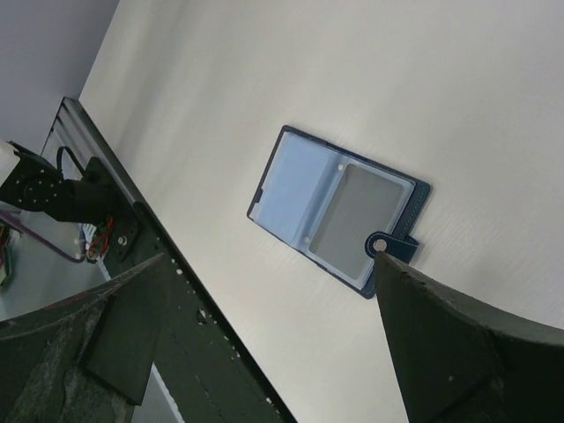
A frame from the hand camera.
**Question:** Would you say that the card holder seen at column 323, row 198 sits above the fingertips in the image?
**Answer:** Yes.

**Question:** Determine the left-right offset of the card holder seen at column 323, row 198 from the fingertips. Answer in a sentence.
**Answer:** The lateral move that lines the hand up with the card holder seen at column 323, row 198 is 42 mm right.

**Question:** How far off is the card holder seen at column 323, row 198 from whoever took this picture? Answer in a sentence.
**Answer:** The range from the camera to the card holder seen at column 323, row 198 is 310 mm.

